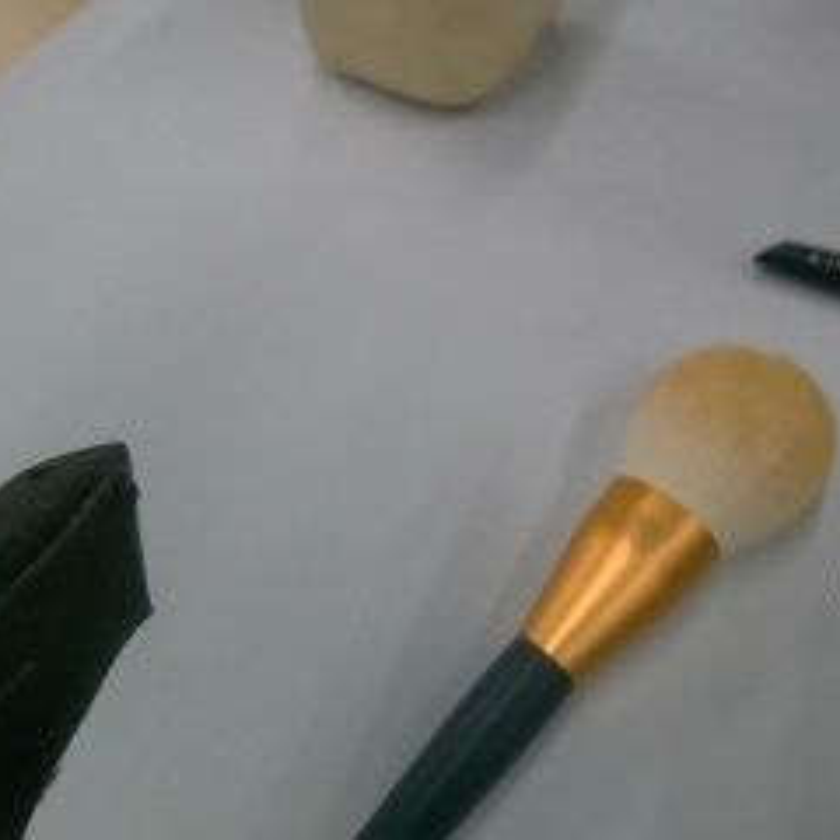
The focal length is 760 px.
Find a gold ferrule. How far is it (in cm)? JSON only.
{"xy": [642, 551], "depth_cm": 16.8}
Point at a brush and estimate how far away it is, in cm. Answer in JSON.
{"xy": [733, 435], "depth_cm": 17.3}
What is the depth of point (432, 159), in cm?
26.8
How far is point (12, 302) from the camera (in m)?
0.24
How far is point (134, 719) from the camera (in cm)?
17.6
